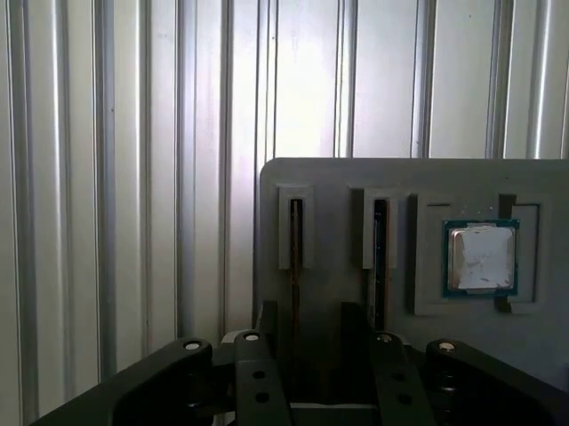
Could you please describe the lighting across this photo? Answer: Uneven, brighter at the top
Estimate the camera's range to the small square CPU chip located at [482, 258]. Give it in millimetres. Answer: The small square CPU chip located at [482, 258] sits about 162mm away.
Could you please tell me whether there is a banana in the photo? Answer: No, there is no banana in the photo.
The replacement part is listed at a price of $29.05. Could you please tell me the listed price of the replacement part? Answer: The replacement part is listed at $29.05.
Along the viewing direction, how far away is the ram located at [294, 258], in millimetres? Answer: Roughly 154mm.
Report the point-to-point distance between the gray tray located at [339, 177] and the small square CPU chip located at [482, 258]. Give it in millimetres. Answer: I get 76mm.
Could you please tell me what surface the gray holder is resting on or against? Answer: The gray holder is against a ridged, silvery metallic surface.
Is distance camera to the gray tray located at [339, 177] smaller than 200mm? Answer: yes
